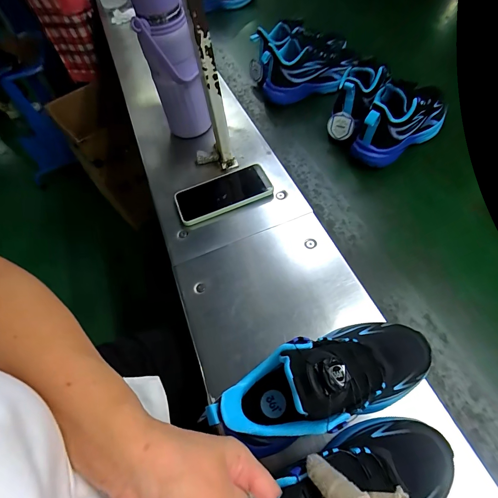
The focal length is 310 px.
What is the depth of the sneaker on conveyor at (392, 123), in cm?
54.4
